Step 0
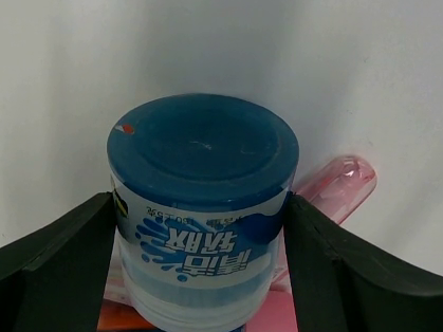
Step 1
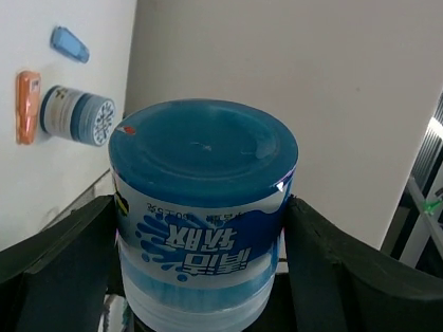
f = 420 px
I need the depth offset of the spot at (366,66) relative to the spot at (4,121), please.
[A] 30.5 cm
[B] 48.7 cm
A
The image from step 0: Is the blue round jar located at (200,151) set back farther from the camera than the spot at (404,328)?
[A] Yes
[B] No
A
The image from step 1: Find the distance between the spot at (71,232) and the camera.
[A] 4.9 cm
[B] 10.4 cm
B
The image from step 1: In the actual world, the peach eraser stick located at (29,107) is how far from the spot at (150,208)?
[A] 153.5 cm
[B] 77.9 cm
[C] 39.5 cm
C
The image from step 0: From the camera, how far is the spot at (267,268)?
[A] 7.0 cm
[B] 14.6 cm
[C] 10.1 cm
B
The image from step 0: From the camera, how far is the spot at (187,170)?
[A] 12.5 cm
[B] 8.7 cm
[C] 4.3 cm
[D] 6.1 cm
A
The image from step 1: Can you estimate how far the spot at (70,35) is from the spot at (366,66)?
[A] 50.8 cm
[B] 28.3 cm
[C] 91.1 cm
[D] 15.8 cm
A
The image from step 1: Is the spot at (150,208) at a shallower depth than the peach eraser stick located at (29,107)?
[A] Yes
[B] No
A
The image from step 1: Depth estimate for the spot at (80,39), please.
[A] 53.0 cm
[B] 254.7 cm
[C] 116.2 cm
A
